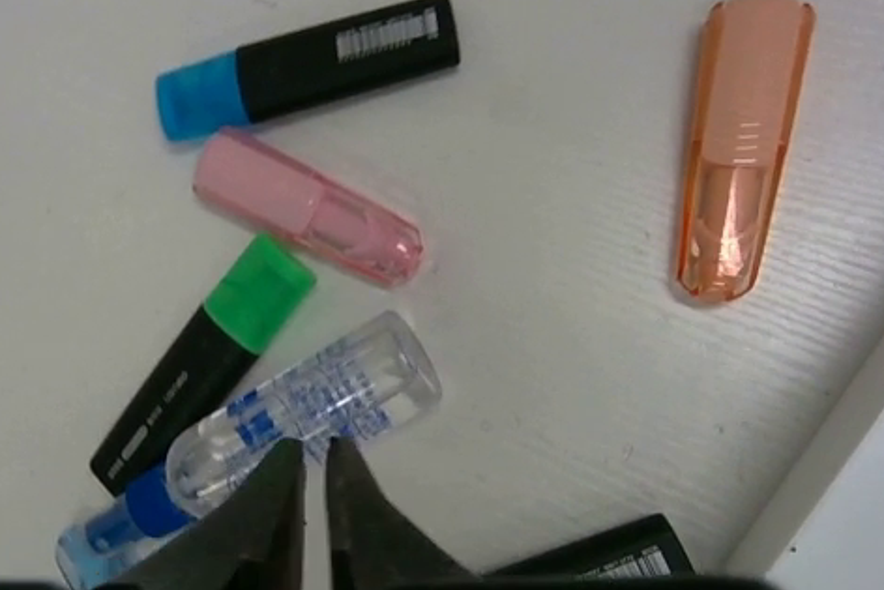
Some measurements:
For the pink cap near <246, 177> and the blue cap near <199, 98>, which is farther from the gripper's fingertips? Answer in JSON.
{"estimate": "blue cap"}
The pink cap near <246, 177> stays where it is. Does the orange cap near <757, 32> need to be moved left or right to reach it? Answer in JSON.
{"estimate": "left"}
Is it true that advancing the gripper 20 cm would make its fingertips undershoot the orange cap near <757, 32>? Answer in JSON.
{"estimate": false}
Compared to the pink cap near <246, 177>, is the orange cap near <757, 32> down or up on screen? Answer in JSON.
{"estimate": "up"}
